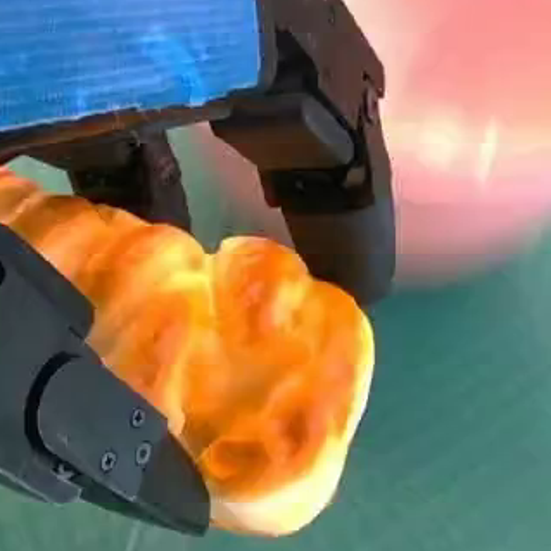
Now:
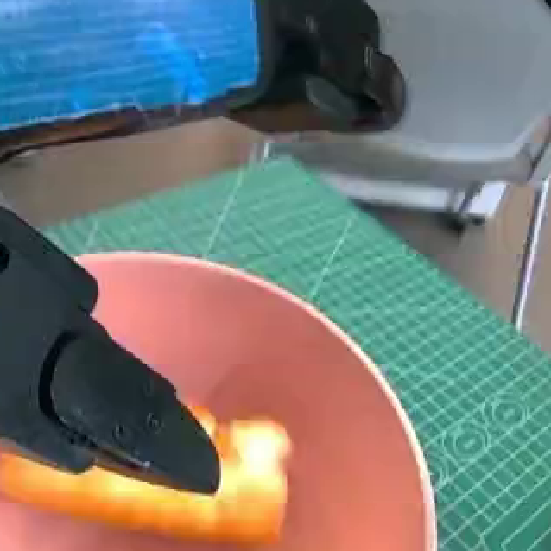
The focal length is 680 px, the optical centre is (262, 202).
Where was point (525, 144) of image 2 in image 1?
out of view
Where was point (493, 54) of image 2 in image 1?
out of view
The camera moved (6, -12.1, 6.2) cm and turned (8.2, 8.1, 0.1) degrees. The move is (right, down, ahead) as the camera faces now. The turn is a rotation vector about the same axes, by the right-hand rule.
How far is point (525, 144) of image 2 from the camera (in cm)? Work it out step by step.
Match in image 1: out of view, so can't triangulate
Estimated depth ≈ 116.3 cm
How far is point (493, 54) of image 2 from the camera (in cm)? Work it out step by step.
Match in image 1: out of view, so can't triangulate
Estimated depth ≈ 102.7 cm
